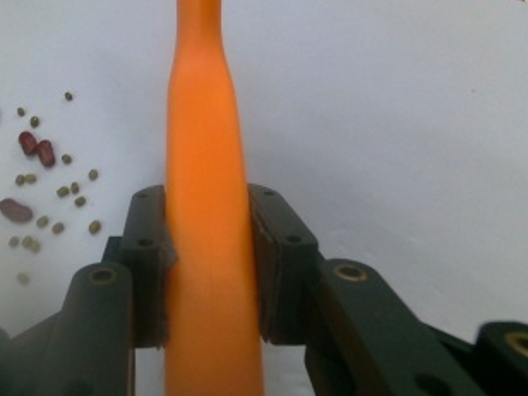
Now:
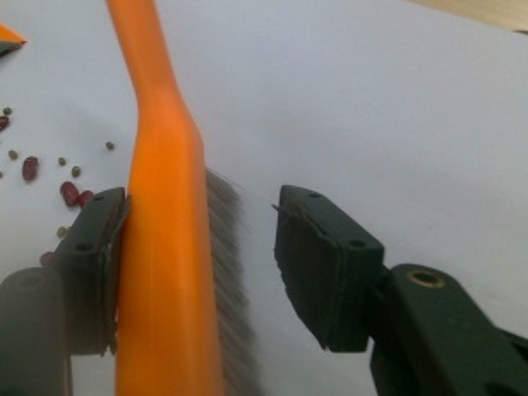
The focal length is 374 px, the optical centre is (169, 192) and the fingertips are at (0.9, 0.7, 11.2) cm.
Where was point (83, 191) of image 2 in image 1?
[41, 140]
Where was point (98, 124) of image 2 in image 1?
[57, 74]
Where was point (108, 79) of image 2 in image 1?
[69, 29]
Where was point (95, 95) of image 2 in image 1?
[55, 45]
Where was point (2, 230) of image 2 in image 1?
out of view
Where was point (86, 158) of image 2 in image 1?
[45, 108]
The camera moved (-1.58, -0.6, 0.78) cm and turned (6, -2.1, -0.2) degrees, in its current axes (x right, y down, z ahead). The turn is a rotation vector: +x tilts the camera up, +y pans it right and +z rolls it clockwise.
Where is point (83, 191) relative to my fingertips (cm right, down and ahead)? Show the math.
Match in image 1: (41, 140)
Lens distortion: small
Without the rotation = (41, 140) rotated by (-6, 2.1, 0.2) degrees = (57, 179)
Disparity in x = 57 - 83 = -26 px
Pixels from centre = 57 - 169 = -112 px
Depth = (focal length * move right - pixels from centre * move ahead) / disparity = (374 * (-1.58) - (-112) * 0.78) / (-26) = (-590.92 - (-87.36)) / (-26) = -503.56 / (-26) = 19.4 cm
Right of the camera = (x - centre x) * depth / focal length = (83 - 169) * 19.4 / 374 = -4.5 cm
Down from the camera = (y - centre y) * depth / focal length = (191 - 192) * 19.4 / 374 = -0.1 cm
From the fingertips = (right, down, depth) - fingertips = (-4.5, -0.1, 19.4) - (0.9, 0.7, 11.2) = (-5.4, -0.8, 8.2) cm
Would closing now pinch that exact spot? no
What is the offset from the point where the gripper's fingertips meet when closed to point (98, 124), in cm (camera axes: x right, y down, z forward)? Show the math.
Match in image 1: (57, 74)
Lens distortion: small
Without the rotation = (57, 74) rotated by (-6, 2.1, 0.2) degrees = (75, 116)
Disparity in x = 75 - 98 = -23 px
Pixels from centre = 75 - 169 = -94 px
Depth = (focal length * move right - pixels from centre * move ahead) / disparity = (374 * (-1.58) - (-94) * 0.78) / (-23) = (-590.92 - (-73.32)) / (-23) = -517.6 / (-23) = 22.5 cm
Right of the camera = (x - centre x) * depth / focal length = (98 - 169) * 22.5 / 374 = -4.3 cm
Down from the camera = (y - centre y) * depth / focal length = (124 - 192) * 22.5 / 374 = -4.1 cm
From the fingertips = (right, down, depth) - fingertips = (-4.3, -4.1, 22.5) - (0.9, 0.7, 11.2) = (-5.2, -4.8, 11.3) cm
Would closing now pinch that exact spot? no
